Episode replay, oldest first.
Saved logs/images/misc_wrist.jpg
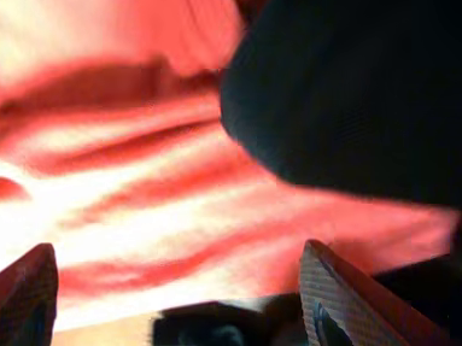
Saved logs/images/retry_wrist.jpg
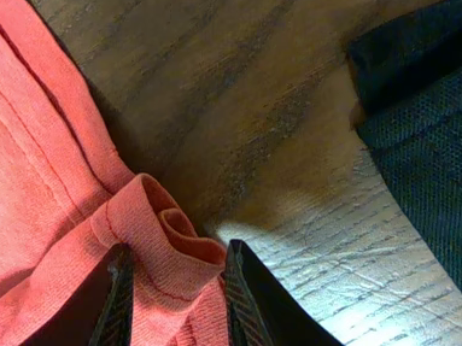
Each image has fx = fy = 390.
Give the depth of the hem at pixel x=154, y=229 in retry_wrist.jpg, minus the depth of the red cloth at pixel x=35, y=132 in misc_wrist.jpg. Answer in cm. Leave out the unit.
-5.7

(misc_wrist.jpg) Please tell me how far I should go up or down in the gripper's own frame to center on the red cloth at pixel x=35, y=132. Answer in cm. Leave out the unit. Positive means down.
-0.5

